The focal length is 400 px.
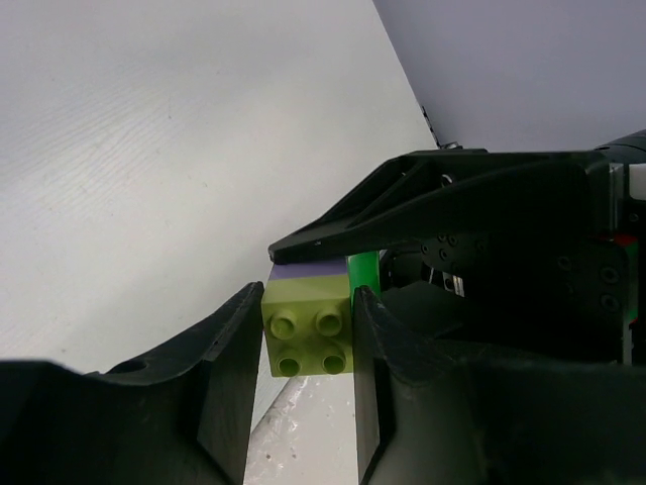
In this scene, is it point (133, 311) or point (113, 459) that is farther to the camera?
point (133, 311)

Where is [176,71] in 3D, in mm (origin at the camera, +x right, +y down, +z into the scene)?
(-133, -165, 364)

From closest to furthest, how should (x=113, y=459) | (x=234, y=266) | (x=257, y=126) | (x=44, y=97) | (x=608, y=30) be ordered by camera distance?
1. (x=113, y=459)
2. (x=44, y=97)
3. (x=234, y=266)
4. (x=257, y=126)
5. (x=608, y=30)

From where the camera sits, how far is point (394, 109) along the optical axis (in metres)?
0.595

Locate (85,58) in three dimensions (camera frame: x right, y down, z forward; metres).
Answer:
(-0.187, -0.152, 0.312)

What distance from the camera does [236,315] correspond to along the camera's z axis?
0.108m

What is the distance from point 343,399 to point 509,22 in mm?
557

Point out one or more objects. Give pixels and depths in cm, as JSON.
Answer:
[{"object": "lime brick", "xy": [308, 344], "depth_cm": 13.6}]

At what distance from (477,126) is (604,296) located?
0.613 metres

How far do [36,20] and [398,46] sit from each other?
516mm

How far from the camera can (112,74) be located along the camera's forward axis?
1.068ft

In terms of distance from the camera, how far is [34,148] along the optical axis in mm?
287

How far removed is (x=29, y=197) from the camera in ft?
0.931

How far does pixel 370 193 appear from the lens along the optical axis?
18.4 cm

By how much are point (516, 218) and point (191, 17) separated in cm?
37.7

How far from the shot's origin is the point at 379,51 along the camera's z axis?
0.577 meters

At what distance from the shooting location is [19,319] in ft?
0.908
